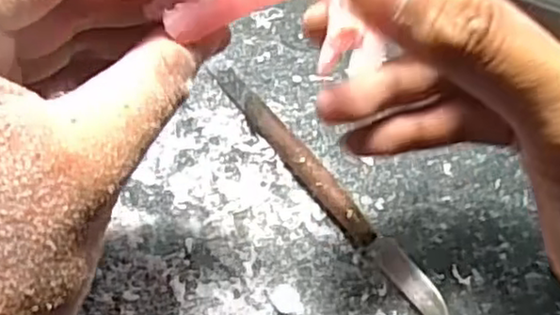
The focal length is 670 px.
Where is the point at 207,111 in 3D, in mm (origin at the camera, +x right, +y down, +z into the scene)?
(-34, -22, 314)

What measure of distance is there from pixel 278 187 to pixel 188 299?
0.064m

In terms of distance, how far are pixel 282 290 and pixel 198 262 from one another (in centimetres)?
3.4

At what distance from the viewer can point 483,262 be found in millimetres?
266

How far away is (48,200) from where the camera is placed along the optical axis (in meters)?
0.147

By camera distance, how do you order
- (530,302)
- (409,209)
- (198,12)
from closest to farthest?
1. (198,12)
2. (530,302)
3. (409,209)

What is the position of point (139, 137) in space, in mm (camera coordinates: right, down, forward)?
(-35, -5, 164)

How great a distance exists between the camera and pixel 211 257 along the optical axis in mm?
262

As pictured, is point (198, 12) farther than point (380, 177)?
No

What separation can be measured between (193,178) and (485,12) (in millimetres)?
162

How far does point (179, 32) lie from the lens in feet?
0.595

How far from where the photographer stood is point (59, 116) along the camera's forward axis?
153 millimetres

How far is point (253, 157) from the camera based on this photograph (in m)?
0.297

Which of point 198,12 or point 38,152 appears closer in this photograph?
point 38,152

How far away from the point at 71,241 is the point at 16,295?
1.6cm

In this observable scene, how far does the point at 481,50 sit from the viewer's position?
0.156 m

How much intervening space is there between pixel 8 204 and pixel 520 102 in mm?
118

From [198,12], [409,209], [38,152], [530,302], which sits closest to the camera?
[38,152]

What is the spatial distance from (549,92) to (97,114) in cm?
10.4

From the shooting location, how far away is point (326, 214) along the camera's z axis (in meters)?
0.277

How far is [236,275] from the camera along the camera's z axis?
0.843ft

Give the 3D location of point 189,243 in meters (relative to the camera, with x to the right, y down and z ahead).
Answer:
(-0.036, 0.034, 0.265)

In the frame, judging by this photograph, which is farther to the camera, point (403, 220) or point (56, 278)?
point (403, 220)
